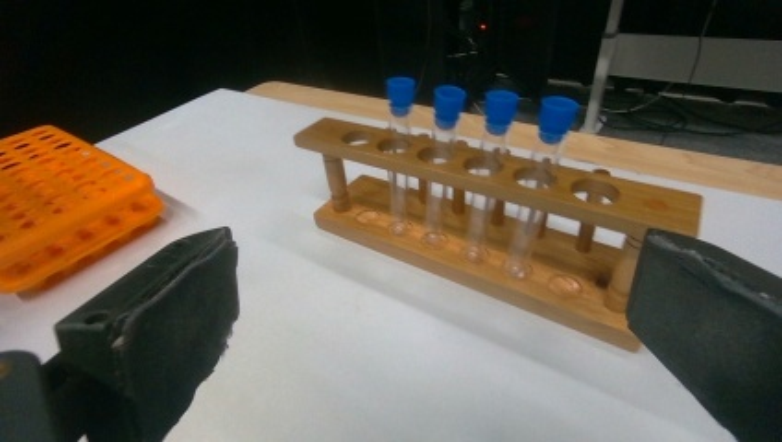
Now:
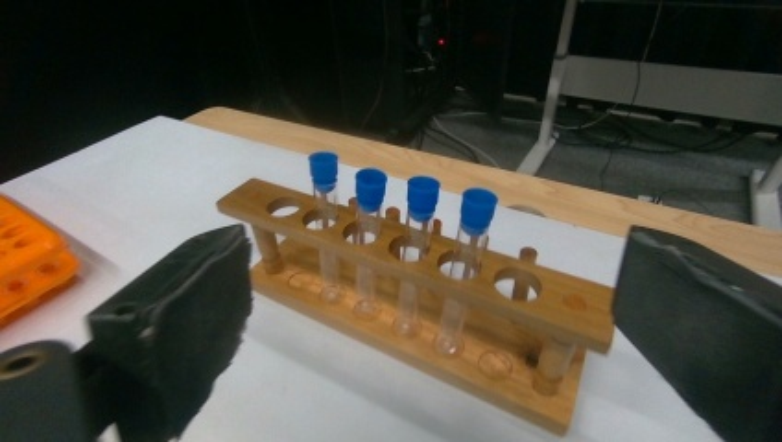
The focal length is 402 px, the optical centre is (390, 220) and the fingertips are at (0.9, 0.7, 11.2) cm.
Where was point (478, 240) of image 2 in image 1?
[552, 156]
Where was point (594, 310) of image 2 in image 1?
[677, 210]
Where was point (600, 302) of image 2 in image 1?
[683, 205]
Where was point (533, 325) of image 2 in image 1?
[613, 222]
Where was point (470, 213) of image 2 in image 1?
[550, 117]
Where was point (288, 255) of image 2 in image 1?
[354, 196]
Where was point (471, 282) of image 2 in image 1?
[547, 190]
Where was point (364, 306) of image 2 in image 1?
[431, 238]
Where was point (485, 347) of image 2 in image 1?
[554, 271]
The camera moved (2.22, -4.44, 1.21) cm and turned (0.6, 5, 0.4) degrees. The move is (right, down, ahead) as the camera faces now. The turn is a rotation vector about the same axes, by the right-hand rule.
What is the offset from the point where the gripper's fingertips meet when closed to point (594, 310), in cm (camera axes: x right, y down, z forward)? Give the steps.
Same point in image 1: (677, 210)
Lens distortion: small
Corrected for the turn = (677, 210) rotated by (-0.6, -5, -0.4) degrees = (627, 213)
Disparity in y = 213 - 310 = -97 px
Pixels from centre = 213 - 220 = -7 px
Depth = (focal length * move down - pixels from centre * move ahead) / disparity = (402 * (-4.44) - (-7) * 1.21) / (-97) = (-1784.88 - (-8.47)) / (-97) = -1776.41 / (-97) = 18.3 cm
Right of the camera = (x - centre x) * depth / focal length = (594 - 390) * 18.3 / 402 = 9.3 cm
Down from the camera = (y - centre y) * depth / focal length = (310 - 220) * 18.3 / 402 = 4.1 cm
Offset = (right, down, depth) - fingertips = (9.3, 4.1, 18.3) - (0.9, 0.7, 11.2) = (8.4, 3.4, 7.1) cm
Would closing now pinch that exact spot? no
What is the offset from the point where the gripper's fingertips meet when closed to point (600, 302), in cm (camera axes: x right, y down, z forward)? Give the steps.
Same point in image 1: (683, 205)
Lens distortion: small
Corrected for the turn = (683, 205) rotated by (-0.6, -5, -0.4) degrees = (632, 208)
Disparity in y = 208 - 302 = -94 px
Pixels from centre = 208 - 220 = -12 px
Depth = (focal length * move down - pixels from centre * move ahead) / disparity = (402 * (-4.44) - (-12) * 1.21) / (-94) = (-1784.88 - (-14.52)) / (-94) = -1770.36 / (-94) = 18.8 cm
Right of the camera = (x - centre x) * depth / focal length = (600 - 390) * 18.8 / 402 = 9.8 cm
Down from the camera = (y - centre y) * depth / focal length = (302 - 220) * 18.8 / 402 = 3.8 cm
Offset = (right, down, depth) - fingertips = (9.8, 3.8, 18.8) - (0.9, 0.7, 11.2) = (8.9, 3.1, 7.6) cm
Would closing now pinch that exact spot? no
